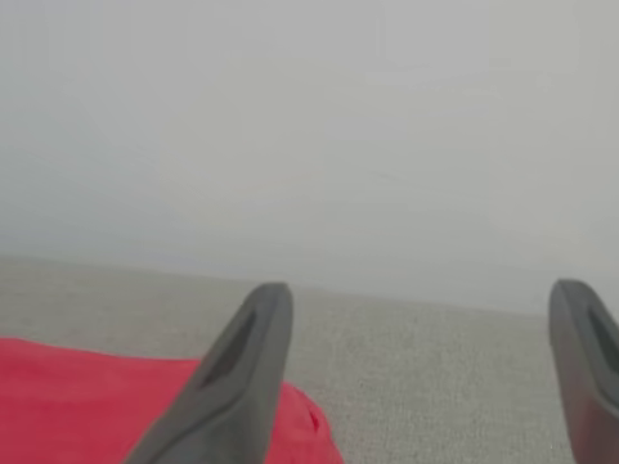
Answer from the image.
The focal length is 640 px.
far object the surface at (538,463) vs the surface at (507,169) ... surface at (507,169)
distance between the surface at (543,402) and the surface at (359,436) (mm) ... 97
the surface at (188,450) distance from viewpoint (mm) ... 83
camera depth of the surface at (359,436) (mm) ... 301
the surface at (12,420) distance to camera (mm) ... 311
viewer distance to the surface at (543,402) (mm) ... 317
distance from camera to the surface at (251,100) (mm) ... 512
